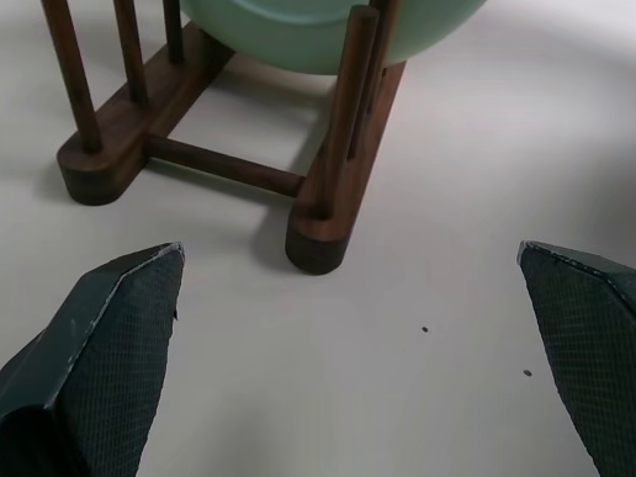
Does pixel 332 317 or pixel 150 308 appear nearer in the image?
pixel 150 308

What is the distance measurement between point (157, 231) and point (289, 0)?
0.368ft

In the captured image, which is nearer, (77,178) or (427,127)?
(77,178)

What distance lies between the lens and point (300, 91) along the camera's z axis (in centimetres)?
26.4

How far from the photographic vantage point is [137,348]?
0.08m

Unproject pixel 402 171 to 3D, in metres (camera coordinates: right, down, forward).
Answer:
(0.040, -0.031, 0.231)

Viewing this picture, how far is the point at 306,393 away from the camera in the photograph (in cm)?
15.3

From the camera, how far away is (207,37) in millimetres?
254

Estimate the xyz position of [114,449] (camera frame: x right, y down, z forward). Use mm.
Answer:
(-28, 29, 68)

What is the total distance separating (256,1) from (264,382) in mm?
159

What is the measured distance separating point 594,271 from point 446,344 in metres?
0.10

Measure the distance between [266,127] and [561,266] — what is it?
177 millimetres

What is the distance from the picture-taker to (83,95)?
16.6cm

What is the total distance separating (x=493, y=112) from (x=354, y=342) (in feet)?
0.57

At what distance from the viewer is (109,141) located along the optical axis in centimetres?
19.0

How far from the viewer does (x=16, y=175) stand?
0.646 feet

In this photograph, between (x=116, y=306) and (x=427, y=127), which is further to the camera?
(x=427, y=127)

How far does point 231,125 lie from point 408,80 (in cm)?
11.3

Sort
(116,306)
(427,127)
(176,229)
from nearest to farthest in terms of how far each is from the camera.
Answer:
(116,306) → (176,229) → (427,127)

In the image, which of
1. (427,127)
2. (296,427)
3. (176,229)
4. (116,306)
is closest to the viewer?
(116,306)

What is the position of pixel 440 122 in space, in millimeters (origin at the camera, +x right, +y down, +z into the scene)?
(66, -62, 262)

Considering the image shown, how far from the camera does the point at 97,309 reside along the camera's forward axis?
0.217ft

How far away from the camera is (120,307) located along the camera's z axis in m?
0.07
